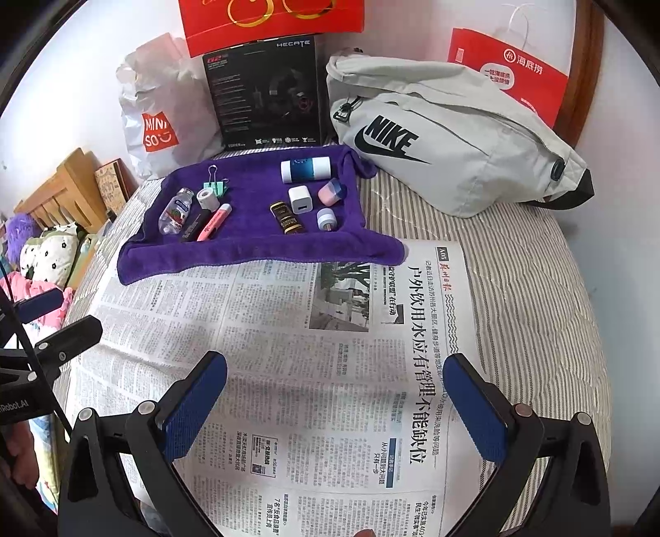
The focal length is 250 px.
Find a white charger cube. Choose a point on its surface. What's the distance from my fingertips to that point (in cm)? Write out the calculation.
Where the fingertips would meet: pixel (337, 351), depth ≈ 12.9 cm
White charger cube: pixel (299, 199), depth ≈ 31.3 cm
Forward = object depth − fingertip depth = 31.3 − 12.9 = 18.4 cm
Right of the fingertips ≈ -4.7 cm
Down from the fingertips ≈ -14.1 cm
Distance = √(forward² + right² + down²) = √(18.4² + (-4.7)² + (-14.1)²) = 23.7 cm
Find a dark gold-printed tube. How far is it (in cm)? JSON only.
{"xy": [288, 218], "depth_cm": 31.2}
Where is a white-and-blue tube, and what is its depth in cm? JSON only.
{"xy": [306, 169], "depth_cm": 34.6}
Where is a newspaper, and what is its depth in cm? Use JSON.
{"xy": [288, 371], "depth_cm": 22.1}
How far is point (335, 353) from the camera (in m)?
0.232
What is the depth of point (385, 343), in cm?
23.6
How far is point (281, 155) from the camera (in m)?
0.375
